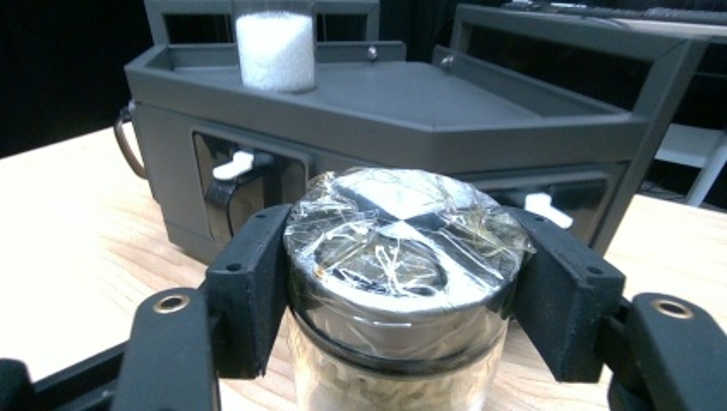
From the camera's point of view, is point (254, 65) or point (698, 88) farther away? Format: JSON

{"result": "point (698, 88)"}

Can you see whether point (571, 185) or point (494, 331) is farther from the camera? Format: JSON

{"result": "point (571, 185)"}

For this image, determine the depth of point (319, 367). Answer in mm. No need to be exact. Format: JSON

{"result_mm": 73}

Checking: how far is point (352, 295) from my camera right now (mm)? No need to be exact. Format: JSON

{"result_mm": 63}

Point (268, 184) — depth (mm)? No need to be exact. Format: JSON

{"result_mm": 171}

